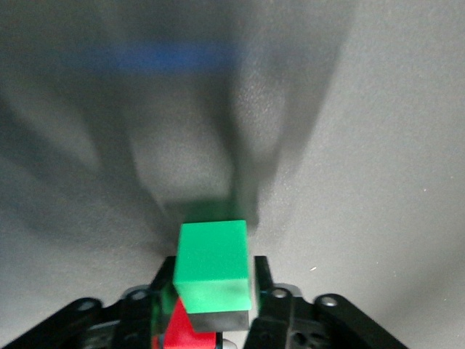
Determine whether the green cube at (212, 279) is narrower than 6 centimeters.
Yes
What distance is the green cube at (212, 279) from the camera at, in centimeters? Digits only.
12.1
